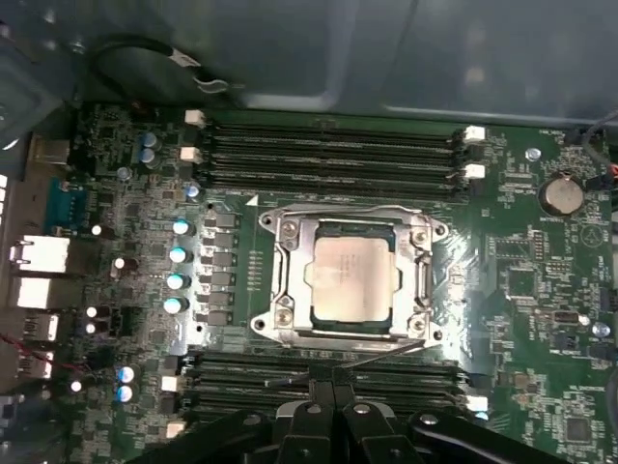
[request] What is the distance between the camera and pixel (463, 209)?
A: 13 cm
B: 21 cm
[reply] B
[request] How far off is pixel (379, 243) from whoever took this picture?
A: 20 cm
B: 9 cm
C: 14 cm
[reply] A
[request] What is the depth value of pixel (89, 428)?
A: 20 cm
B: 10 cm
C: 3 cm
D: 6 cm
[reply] A
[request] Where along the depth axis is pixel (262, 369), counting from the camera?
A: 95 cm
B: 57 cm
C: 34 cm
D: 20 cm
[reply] D
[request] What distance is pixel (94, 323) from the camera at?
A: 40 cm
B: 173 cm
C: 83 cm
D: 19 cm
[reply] D
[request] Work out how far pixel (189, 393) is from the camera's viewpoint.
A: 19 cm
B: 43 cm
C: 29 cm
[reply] A
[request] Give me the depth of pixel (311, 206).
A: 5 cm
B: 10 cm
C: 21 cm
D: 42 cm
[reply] C
